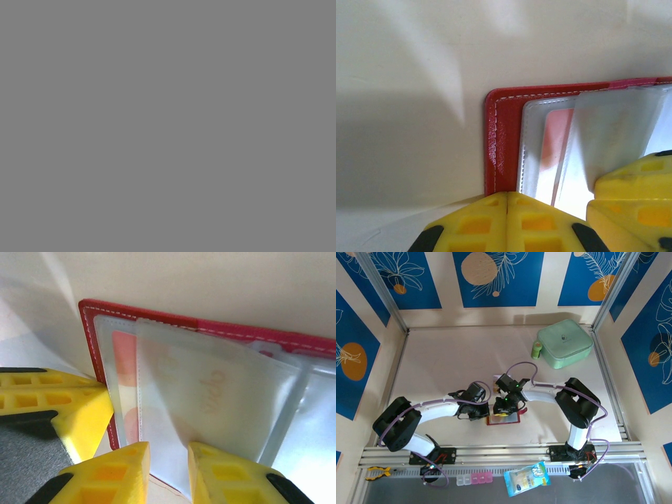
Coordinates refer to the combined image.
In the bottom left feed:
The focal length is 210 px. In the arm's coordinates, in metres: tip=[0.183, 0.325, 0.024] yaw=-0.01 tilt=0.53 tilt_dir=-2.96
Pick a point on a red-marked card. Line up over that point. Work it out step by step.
Red-marked card: pixel (126, 357)
Spot straight below the gripper: (175, 444)
Gap right in the image ~ -0.026 m
Gap up in the image ~ 0.039 m
Image right, in the arm's axes = (cos(yaw), sin(yaw)) = (cos(-0.01), sin(-0.01)) = (1.000, -0.010)
Image up, in the arm's axes = (-sin(yaw), cos(yaw)) = (0.010, 1.000)
Move = gap right * image right + gap up * image up = -0.026 * (1.000, -0.010) + 0.039 * (0.010, 1.000) = (-0.026, 0.039) m
Goal = tip + move = (0.183, 0.325) + (-0.026, 0.039) = (0.157, 0.364) m
Distance to move = sqrt((-0.026)**2 + 0.039**2) = 0.047 m
Already lined up (within 0.02 m)? 0.047 >= 0.02, so no
